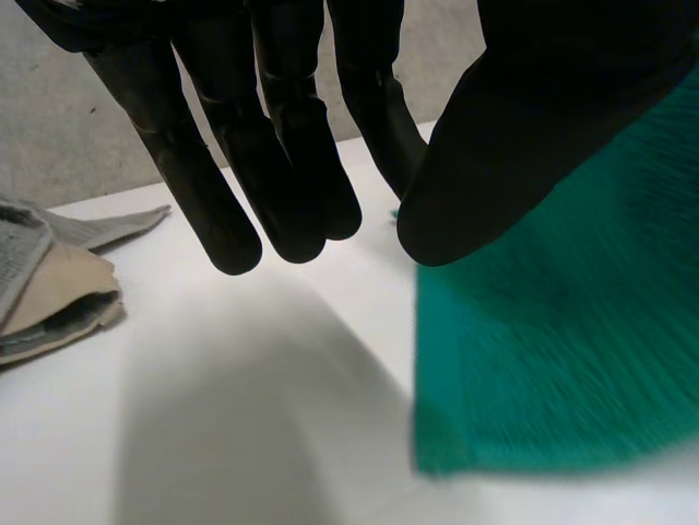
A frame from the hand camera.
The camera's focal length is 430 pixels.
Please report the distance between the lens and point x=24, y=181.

51.2 centimetres.

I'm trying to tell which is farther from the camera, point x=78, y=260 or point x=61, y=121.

Point x=61, y=121.

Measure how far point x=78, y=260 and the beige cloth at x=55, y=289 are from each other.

2.6 centimetres.

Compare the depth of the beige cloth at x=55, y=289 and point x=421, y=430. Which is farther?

The beige cloth at x=55, y=289.

